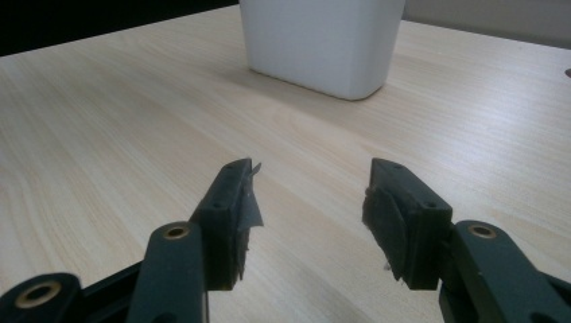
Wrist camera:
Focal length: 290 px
distance from camera to the holder @ (323, 41)	240 mm
spatial distance point (298, 55) to point (556, 162)	207 mm
point (556, 162) camera depth	194 mm
point (346, 84) depth	250 mm
more distant of point (124, 216) / point (488, 51)	Point (488, 51)
spatial distance the holder @ (323, 41) to point (346, 84)	40 mm
depth to point (391, 234)	82 mm
viewer distance to point (298, 55)	264 mm
